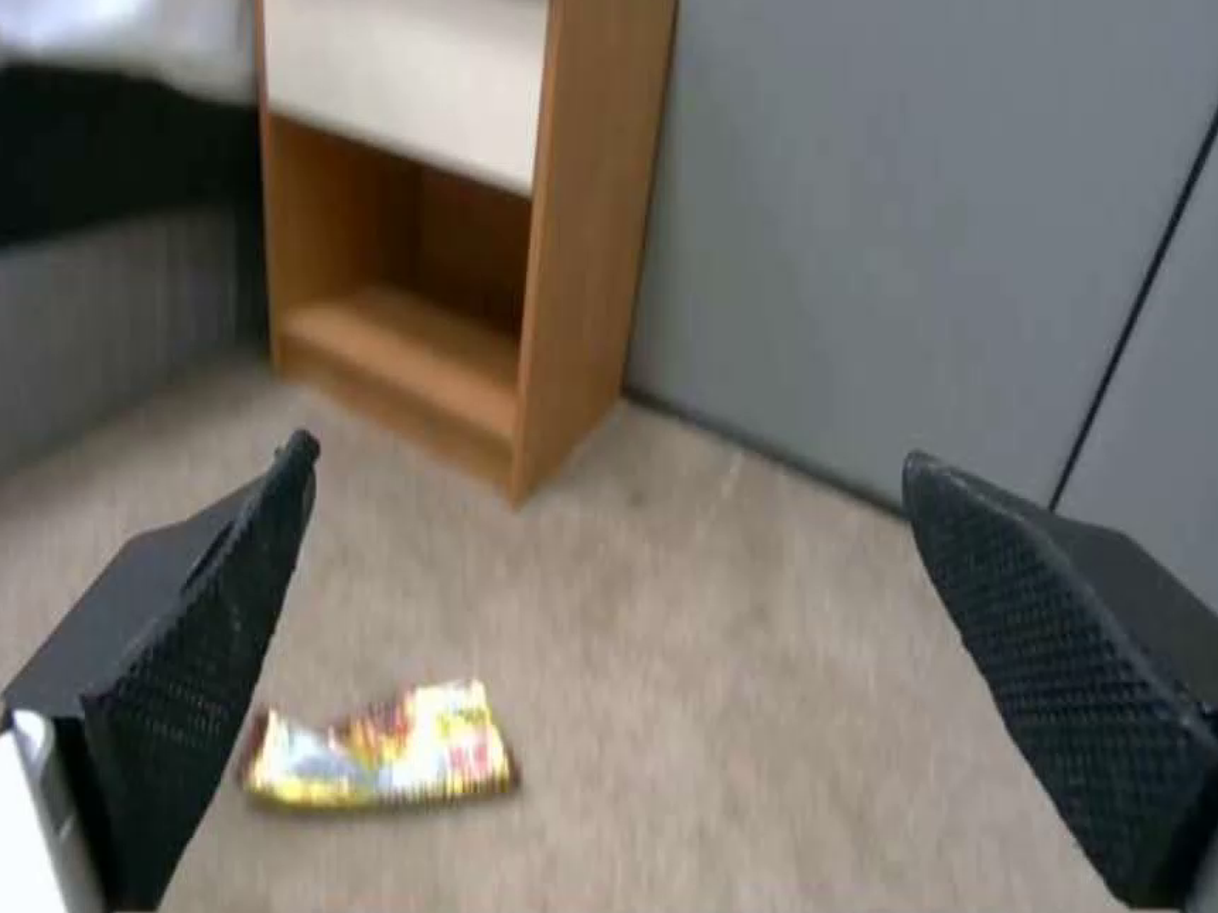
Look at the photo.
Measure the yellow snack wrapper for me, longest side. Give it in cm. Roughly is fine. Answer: 18
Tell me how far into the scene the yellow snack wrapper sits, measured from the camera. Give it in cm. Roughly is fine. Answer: 51
